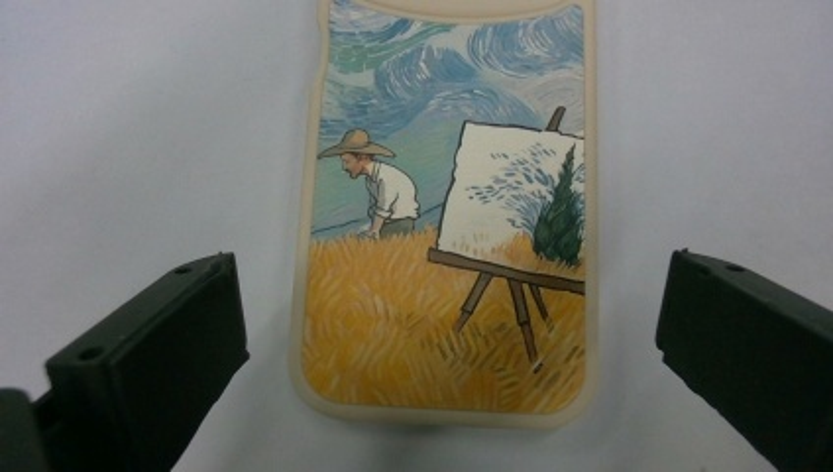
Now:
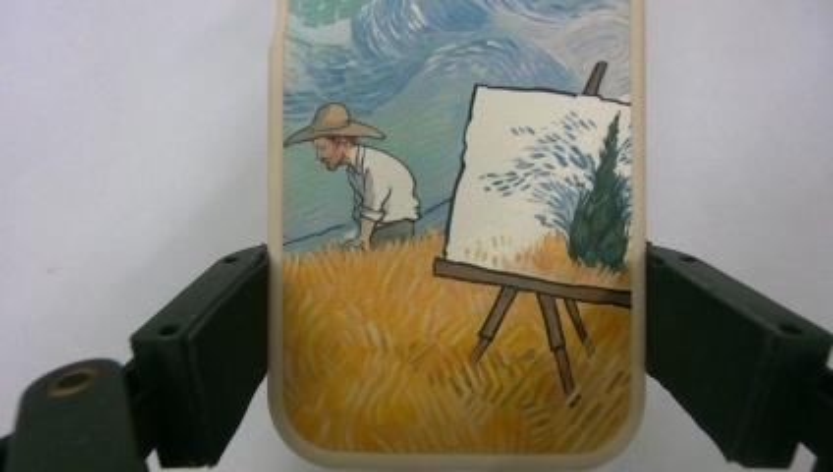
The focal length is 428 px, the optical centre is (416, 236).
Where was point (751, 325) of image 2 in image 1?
on the gripper
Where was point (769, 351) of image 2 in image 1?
on the gripper
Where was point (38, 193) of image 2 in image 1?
out of view
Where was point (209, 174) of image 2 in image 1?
[141, 135]
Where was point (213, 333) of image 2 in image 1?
on the gripper
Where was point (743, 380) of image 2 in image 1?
on the gripper
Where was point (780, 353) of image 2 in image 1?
on the gripper
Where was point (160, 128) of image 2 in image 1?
[70, 68]
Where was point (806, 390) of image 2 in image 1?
on the gripper
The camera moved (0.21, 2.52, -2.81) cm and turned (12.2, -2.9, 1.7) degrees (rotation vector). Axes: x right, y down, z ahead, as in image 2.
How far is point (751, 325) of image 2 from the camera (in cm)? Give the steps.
Same point in image 1: it moves with the camera, so can't triangulate
Depth: about 6.1 cm
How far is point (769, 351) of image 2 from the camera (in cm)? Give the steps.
Same point in image 1: it moves with the camera, so can't triangulate
Depth: about 5.8 cm
